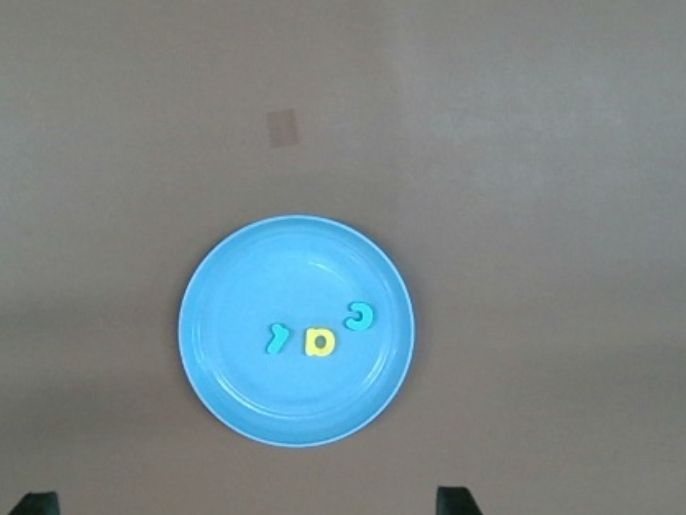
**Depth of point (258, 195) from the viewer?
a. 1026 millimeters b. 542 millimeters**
b. 542 millimeters

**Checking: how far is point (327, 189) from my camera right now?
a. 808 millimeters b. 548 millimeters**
b. 548 millimeters

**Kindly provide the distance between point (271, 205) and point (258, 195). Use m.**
0.014 meters

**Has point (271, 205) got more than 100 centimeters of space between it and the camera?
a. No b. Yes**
a. No

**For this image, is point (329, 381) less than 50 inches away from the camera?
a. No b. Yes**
b. Yes

